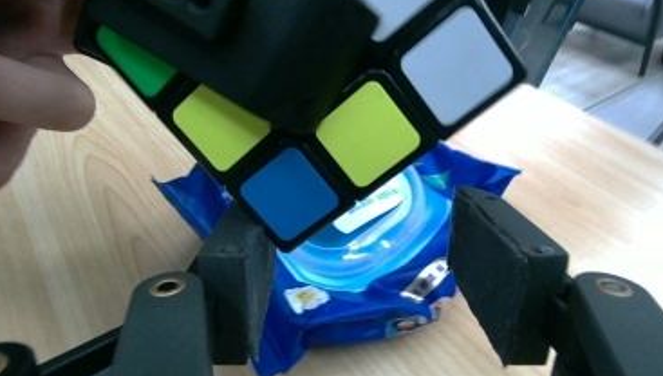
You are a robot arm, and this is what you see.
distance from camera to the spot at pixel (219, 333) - 4 in.
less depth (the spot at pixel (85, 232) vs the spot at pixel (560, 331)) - The spot at pixel (560, 331).
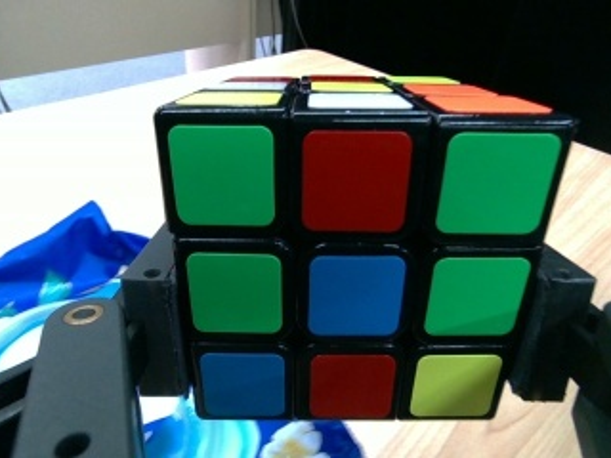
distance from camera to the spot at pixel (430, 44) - 44 in.
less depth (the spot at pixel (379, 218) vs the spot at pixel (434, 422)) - The spot at pixel (379, 218).
